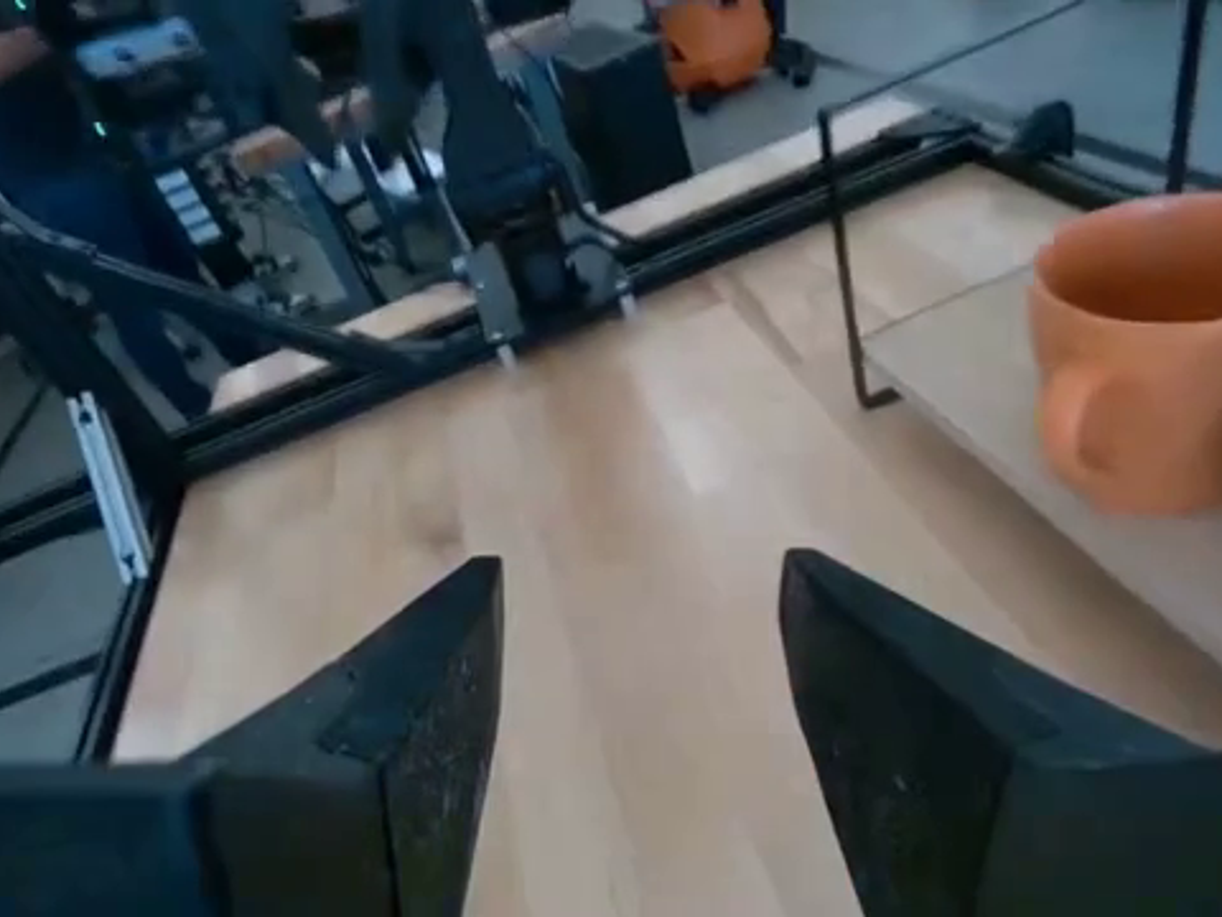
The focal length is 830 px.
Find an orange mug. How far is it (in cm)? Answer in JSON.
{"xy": [1177, 345], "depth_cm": 25.9}
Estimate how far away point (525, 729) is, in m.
0.398
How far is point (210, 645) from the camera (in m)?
0.529
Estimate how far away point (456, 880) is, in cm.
8.1
